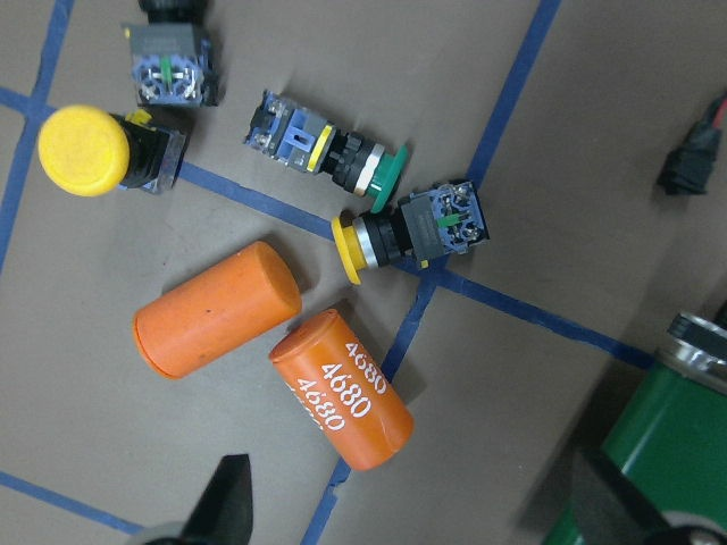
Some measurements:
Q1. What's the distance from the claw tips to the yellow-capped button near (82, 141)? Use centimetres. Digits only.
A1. 18.3

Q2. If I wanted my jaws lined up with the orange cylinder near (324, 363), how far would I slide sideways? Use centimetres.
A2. left: 3.6

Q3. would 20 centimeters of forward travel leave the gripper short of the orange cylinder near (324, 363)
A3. nope

